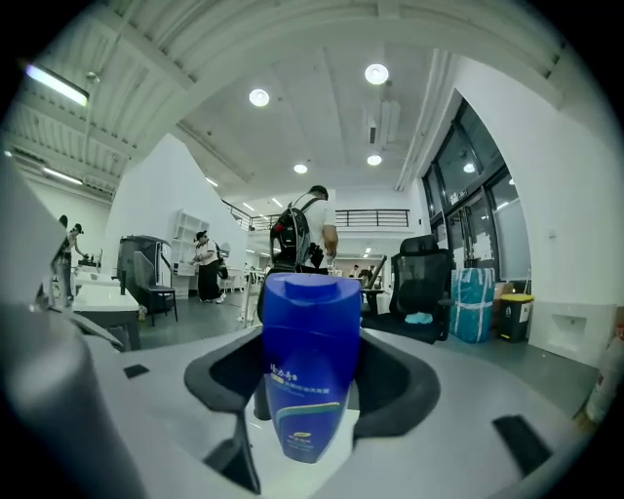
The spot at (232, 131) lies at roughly 3.88m from the camera.
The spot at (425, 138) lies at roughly 2.89m from the camera.
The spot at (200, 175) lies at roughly 2.92m from the camera.
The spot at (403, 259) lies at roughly 1.22m from the camera.
